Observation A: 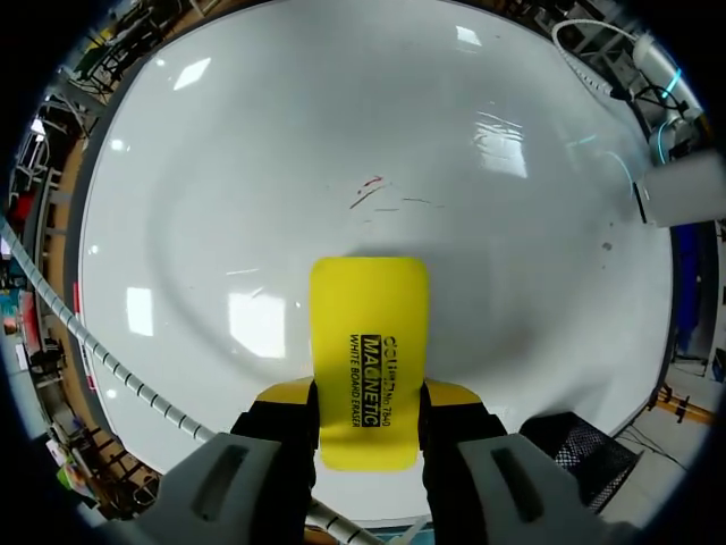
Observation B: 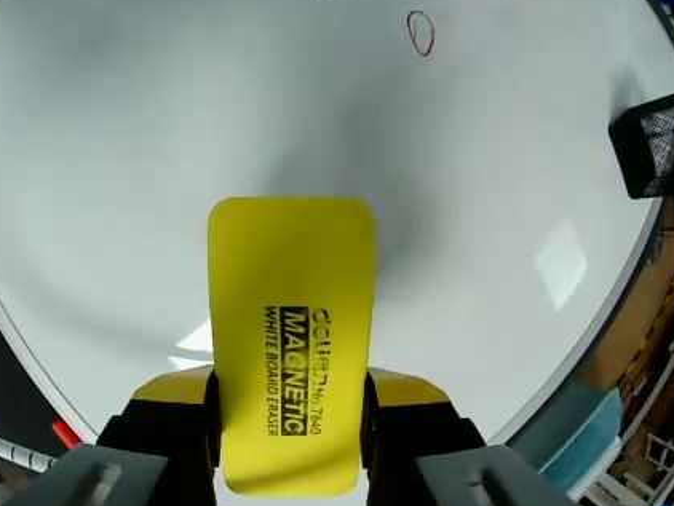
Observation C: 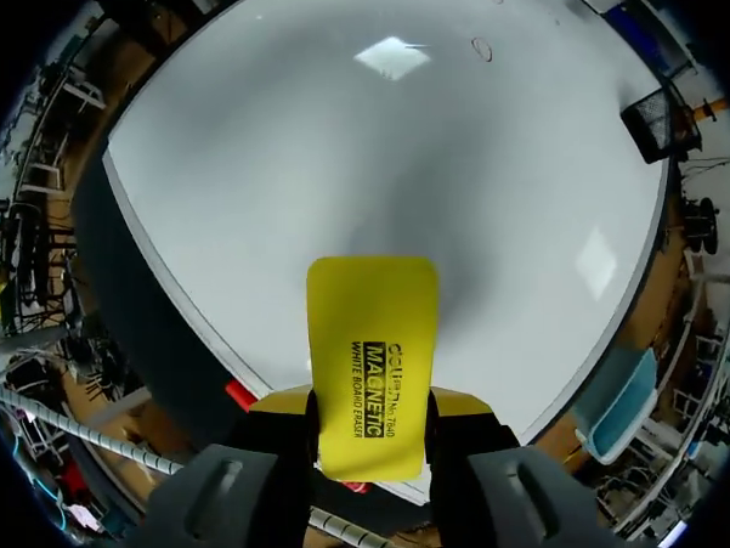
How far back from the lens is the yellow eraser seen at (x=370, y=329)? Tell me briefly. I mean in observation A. About 9.0 centimetres.
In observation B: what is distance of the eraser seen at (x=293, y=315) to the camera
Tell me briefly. It's roughly 8.9 centimetres from the lens.
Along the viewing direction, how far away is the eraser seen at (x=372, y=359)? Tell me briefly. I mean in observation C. 8.5 centimetres.
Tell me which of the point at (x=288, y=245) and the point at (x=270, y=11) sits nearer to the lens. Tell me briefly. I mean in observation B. The point at (x=288, y=245) is closest.
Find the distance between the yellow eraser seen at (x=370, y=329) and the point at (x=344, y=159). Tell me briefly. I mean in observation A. Straight line: 9.8 centimetres.
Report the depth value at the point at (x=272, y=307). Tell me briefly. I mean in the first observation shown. I'd estimate 12.6 centimetres.
